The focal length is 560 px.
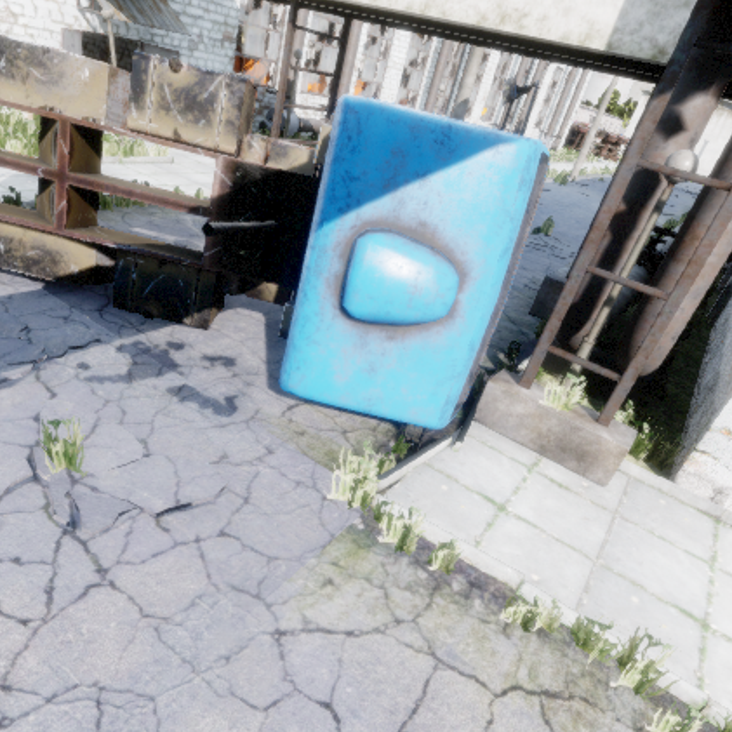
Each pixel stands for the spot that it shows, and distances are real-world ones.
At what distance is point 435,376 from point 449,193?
167 centimetres

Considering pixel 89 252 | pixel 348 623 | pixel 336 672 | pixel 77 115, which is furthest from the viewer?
pixel 89 252

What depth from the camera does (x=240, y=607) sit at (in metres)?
3.95

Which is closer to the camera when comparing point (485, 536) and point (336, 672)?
point (336, 672)

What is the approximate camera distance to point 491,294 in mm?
5456

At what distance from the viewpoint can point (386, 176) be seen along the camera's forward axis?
5026mm

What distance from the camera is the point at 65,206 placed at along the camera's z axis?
7039mm

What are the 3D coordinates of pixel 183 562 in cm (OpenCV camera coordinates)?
(-145, 156, 417)

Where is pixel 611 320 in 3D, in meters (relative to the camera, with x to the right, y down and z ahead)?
(3.69, -0.64, 8.95)

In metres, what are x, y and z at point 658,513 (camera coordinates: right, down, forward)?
(3.32, 1.73, 6.56)

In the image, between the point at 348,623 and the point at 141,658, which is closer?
the point at 141,658

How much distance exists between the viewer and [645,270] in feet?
39.9

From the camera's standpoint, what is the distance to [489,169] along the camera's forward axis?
505 cm

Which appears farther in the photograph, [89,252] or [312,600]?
[89,252]

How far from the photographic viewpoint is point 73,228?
735 cm

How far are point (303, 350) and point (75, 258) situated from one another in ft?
13.8

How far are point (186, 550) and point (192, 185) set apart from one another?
41.1 feet

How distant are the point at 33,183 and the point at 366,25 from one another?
889 inches

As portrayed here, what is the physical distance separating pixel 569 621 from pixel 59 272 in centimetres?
744

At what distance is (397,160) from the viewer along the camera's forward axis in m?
4.99

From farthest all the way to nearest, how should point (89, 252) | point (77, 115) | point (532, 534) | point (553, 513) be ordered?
point (89, 252), point (77, 115), point (553, 513), point (532, 534)

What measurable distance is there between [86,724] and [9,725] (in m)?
0.41

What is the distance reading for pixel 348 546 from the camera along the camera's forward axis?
15.7 ft
